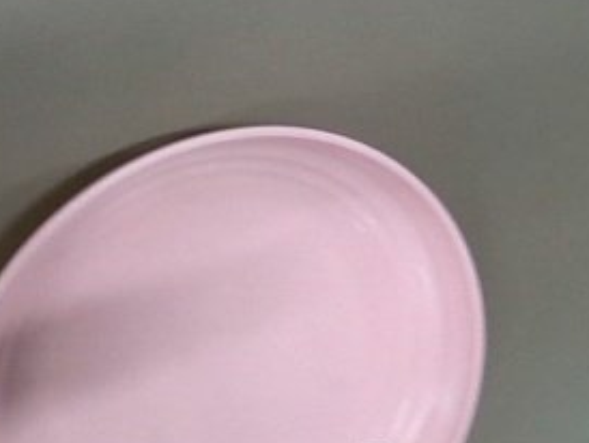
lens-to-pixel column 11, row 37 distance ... 23.7 centimetres
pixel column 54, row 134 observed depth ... 25.2 centimetres
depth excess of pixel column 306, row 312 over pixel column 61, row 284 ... 5.1 centimetres
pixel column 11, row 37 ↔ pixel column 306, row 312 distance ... 14.8 centimetres
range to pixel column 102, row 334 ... 28.0 centimetres
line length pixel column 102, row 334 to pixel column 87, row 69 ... 9.0 centimetres
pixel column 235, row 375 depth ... 31.1 centimetres
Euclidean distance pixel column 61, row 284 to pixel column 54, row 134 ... 5.0 centimetres
